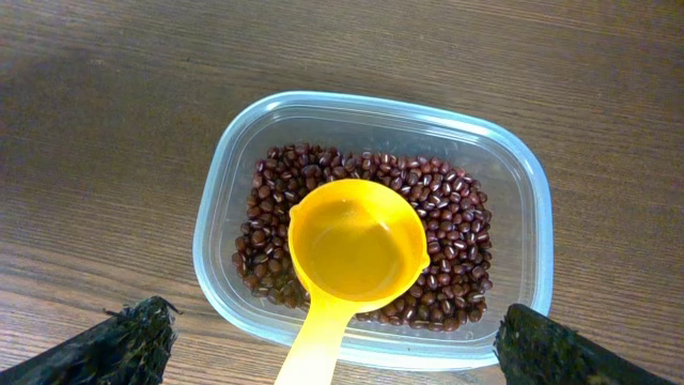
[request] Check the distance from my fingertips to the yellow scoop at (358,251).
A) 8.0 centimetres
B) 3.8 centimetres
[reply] A
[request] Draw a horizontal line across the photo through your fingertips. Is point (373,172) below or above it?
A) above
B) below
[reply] A
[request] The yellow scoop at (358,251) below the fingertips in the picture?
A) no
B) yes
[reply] A
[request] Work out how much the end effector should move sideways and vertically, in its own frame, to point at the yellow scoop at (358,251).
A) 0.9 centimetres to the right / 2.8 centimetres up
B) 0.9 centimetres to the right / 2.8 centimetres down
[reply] B
